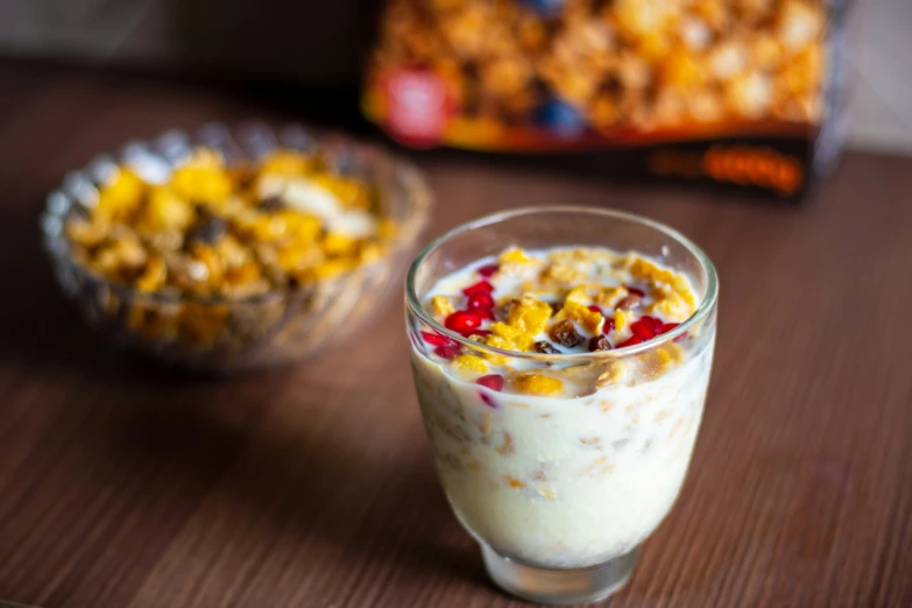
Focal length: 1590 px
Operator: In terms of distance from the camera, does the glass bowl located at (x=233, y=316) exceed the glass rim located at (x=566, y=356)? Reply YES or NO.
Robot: YES
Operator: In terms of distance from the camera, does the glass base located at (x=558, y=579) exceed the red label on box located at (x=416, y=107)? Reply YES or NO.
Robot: NO
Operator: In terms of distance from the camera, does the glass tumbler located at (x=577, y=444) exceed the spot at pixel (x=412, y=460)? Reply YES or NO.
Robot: NO
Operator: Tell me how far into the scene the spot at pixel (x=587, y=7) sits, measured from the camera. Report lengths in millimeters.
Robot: 637 millimeters
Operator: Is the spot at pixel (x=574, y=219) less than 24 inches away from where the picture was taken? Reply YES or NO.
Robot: YES
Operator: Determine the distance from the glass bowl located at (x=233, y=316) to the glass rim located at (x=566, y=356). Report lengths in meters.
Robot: 0.155 meters
